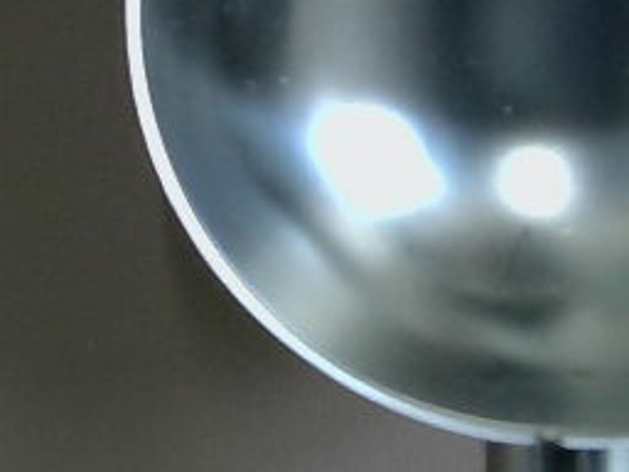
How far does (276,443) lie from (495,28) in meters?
0.077

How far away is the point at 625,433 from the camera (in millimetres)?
141

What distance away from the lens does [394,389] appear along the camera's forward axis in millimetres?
136

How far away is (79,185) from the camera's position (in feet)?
0.562

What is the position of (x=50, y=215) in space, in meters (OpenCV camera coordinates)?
(-0.041, -0.003, 0.172)

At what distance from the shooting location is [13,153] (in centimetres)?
17.0

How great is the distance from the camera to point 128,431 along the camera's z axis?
0.600ft

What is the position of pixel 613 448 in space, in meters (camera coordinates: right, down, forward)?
(0.036, 0.025, 0.145)

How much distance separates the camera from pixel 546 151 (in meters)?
0.146

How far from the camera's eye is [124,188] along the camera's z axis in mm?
172

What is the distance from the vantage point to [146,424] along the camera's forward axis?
0.182 meters

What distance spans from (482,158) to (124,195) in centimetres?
5.7

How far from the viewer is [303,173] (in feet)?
0.466

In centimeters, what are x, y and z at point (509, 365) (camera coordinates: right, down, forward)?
(2.3, 1.5, 14.2)
